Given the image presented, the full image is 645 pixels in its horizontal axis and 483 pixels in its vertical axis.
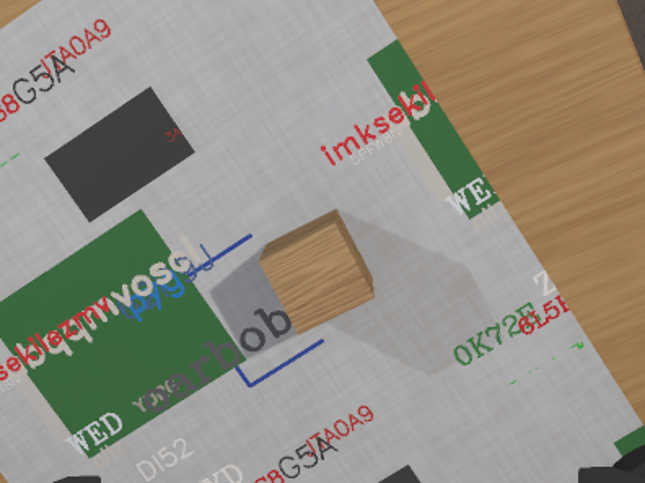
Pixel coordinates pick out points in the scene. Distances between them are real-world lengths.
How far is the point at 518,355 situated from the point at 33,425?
27.0cm

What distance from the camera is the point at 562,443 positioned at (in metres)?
0.504

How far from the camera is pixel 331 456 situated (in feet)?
1.671

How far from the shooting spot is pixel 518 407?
50.0 cm

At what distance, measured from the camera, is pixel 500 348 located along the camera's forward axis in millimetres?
494

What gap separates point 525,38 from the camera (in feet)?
1.509

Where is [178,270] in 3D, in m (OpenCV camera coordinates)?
(-0.077, 0.016, 0.490)

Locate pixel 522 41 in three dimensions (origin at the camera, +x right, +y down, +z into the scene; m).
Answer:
(0.102, -0.102, 0.460)

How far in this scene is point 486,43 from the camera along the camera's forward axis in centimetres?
46.1

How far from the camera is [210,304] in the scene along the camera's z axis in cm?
49.4

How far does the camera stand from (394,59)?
464 mm
